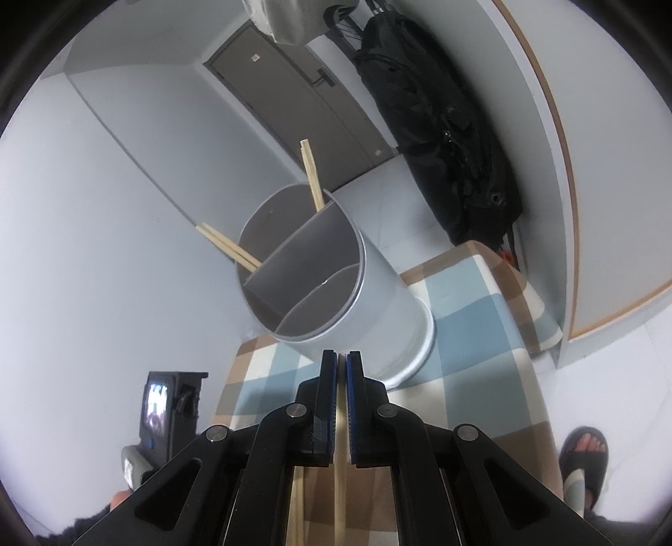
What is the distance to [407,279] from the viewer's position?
31.3cm

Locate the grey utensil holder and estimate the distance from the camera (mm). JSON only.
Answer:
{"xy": [336, 289], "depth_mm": 180}

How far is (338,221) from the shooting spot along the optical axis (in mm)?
190

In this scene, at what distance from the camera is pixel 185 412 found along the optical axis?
0.540 feet

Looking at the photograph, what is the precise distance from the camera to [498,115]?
0.24 metres

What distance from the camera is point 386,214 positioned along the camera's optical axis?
1460 millimetres

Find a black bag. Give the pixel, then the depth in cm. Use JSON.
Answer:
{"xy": [444, 139], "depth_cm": 29.5}

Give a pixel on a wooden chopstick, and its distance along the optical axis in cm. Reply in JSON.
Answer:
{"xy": [339, 482], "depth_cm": 9.8}

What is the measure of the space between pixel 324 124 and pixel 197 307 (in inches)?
77.88

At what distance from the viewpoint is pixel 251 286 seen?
0.21m

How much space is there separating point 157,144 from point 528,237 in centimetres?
189.6

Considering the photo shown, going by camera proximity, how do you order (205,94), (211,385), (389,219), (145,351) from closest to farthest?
1. (145,351)
2. (211,385)
3. (389,219)
4. (205,94)

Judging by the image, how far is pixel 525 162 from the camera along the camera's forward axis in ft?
0.82

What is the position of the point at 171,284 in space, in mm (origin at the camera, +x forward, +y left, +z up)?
(1052, 817, 33)

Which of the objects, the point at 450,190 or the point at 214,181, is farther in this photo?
the point at 214,181

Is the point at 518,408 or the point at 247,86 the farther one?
the point at 247,86

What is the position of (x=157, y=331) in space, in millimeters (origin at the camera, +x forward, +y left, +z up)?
(920, 814, -177)

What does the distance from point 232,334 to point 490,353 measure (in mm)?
1297

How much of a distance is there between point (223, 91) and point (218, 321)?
2255 mm

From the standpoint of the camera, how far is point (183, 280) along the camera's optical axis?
1116 millimetres
